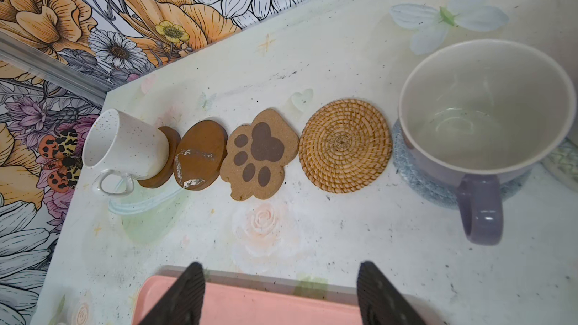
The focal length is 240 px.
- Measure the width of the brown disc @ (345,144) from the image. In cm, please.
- 10.5 centimetres
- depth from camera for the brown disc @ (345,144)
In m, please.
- 0.276 metres
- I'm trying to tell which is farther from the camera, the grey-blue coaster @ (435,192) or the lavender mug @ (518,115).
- the grey-blue coaster
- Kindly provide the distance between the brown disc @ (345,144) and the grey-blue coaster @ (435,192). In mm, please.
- 96 millimetres
